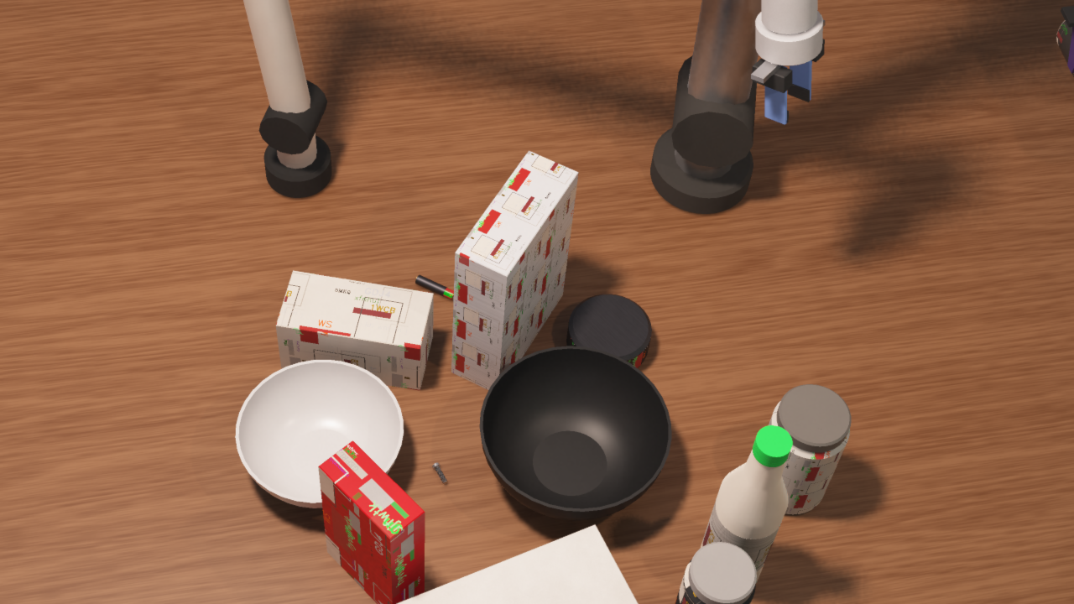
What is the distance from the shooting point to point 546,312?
1575 millimetres

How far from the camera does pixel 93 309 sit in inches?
61.54

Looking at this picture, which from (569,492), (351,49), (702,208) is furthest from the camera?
(351,49)

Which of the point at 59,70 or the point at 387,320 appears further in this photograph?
the point at 59,70

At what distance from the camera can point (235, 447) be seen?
4.852 feet

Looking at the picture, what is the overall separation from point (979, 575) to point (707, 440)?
28.6 cm

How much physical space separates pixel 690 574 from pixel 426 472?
0.31 meters

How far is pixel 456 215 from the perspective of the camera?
1.67m

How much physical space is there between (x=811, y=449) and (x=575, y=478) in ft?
0.78

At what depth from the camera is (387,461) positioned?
1446 millimetres

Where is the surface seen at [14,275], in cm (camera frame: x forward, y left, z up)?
(158.1, 54.0, 2.7)

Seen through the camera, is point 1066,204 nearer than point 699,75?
No

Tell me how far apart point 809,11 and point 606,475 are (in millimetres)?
479

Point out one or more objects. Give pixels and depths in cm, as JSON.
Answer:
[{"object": "battery", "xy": [435, 287], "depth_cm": 159.4}, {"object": "bowl", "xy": [315, 425], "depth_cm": 149.3}]

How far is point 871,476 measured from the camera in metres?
1.50

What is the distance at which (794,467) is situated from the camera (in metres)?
1.40

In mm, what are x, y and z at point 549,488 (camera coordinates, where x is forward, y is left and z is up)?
(1469, -12, -179)

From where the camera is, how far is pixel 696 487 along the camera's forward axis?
4.871 feet
